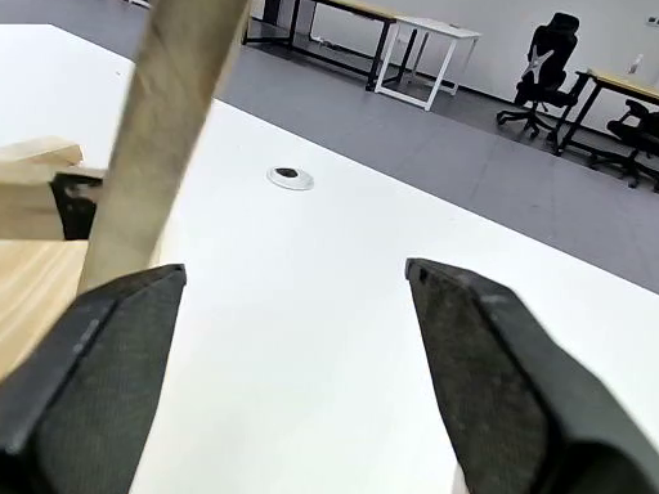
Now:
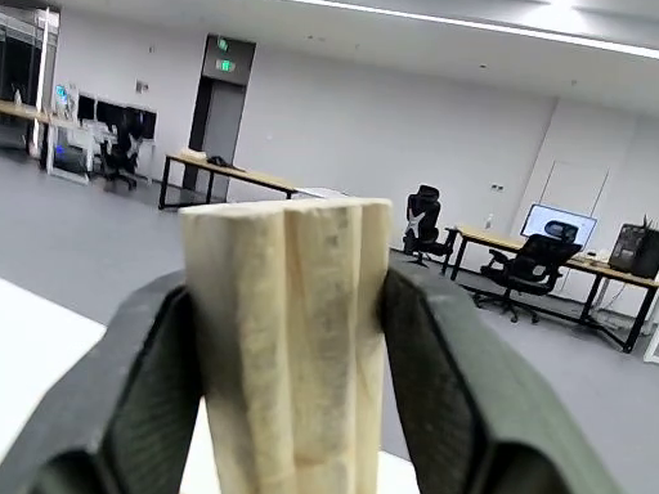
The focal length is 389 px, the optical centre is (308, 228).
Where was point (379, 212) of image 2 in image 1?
moved
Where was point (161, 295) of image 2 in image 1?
on the gripper
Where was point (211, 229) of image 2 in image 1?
moved
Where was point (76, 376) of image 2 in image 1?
on the gripper
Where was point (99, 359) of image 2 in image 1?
on the gripper
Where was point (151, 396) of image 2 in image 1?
on the gripper
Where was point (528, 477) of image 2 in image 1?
on the gripper
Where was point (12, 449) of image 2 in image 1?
on the gripper
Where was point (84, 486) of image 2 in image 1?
on the gripper
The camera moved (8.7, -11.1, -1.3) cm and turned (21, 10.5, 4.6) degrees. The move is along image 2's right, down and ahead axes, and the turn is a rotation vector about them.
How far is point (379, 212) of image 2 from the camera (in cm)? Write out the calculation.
In image 1: it moved, so can't triangulate
Depth ~ 8.0 cm
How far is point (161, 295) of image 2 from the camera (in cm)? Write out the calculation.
In image 1: it moves with the camera, so can't triangulate
Depth ~ 7.7 cm
